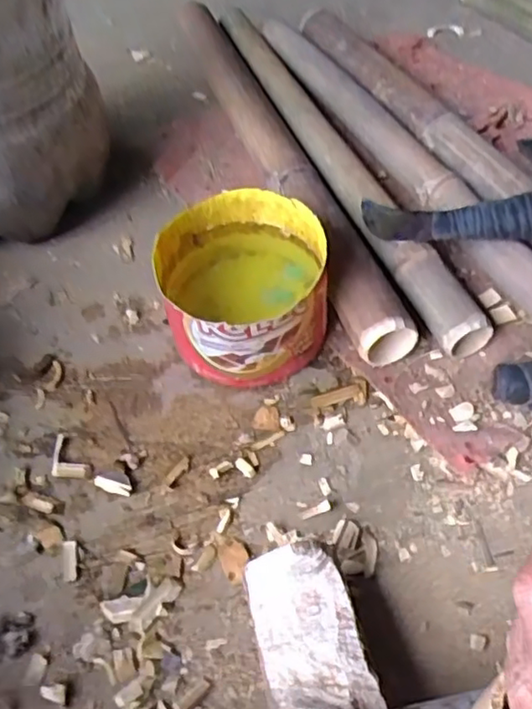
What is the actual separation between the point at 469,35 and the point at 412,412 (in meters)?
0.643

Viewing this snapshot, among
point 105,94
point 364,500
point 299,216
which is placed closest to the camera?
point 364,500

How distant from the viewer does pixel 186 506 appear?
0.519 metres

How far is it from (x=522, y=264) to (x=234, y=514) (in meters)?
0.338

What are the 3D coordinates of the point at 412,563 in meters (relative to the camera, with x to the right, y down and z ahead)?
(0.108, 0.155, 0.480)

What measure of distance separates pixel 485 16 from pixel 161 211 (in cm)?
58.0

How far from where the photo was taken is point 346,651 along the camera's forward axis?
40.0 centimetres

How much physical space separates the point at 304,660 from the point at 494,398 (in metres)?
0.266

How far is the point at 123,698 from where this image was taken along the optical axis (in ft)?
1.422

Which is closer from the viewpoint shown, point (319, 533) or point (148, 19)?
point (319, 533)

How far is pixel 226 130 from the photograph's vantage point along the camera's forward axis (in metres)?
0.830

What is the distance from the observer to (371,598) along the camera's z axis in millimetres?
467

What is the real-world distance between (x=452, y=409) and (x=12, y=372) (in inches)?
15.49

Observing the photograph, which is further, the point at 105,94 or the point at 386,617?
the point at 105,94

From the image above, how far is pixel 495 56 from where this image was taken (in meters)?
0.867

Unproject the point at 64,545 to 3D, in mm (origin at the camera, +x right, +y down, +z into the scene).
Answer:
(-151, 143, 499)

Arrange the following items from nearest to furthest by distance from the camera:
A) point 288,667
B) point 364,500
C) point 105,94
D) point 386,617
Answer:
point 288,667 → point 386,617 → point 364,500 → point 105,94

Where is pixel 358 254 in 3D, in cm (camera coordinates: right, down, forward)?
(8.6, -9.3, 60.3)

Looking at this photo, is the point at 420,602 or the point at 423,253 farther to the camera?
the point at 423,253

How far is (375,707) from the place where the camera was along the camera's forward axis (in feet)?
1.245

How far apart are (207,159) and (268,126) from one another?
9.0 centimetres

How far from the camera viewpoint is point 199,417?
57.0cm

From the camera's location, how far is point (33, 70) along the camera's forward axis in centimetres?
58.8
